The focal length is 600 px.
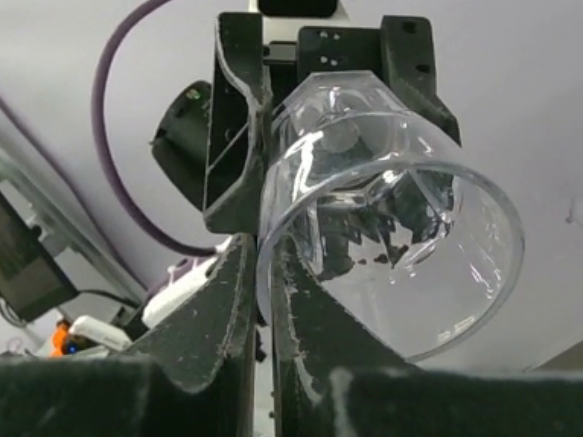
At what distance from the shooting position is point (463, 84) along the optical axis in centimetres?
75.0

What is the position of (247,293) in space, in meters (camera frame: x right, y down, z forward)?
(-0.008, 0.013, 0.106)

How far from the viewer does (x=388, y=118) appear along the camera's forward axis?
156 mm

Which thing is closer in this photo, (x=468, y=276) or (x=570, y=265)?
(x=468, y=276)

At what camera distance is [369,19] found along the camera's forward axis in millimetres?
731

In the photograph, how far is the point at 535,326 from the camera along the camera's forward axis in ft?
2.895

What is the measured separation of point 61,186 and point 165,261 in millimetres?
187

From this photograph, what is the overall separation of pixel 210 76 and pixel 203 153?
0.460 m

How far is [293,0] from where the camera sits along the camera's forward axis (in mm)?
292

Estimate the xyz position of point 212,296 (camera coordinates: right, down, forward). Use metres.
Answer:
(-0.014, 0.013, 0.103)

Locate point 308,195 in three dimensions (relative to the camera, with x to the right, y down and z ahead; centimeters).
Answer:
(0.4, -0.5, 13.6)

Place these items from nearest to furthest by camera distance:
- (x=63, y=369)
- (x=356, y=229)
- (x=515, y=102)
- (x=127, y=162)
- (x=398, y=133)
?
(x=63, y=369) → (x=398, y=133) → (x=356, y=229) → (x=515, y=102) → (x=127, y=162)

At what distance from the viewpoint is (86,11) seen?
75.8 centimetres

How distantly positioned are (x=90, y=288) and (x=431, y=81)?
0.761m

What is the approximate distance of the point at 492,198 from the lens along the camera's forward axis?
0.148m

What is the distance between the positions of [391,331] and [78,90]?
0.747 m

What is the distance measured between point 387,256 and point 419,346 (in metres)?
0.027

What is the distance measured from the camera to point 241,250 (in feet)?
0.422

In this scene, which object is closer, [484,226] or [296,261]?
[296,261]

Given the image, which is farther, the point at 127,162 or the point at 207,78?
the point at 127,162

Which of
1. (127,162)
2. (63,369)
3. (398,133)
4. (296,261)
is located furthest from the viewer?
(127,162)

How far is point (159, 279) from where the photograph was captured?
2.985ft

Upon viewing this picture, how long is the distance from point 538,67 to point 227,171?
62.4cm
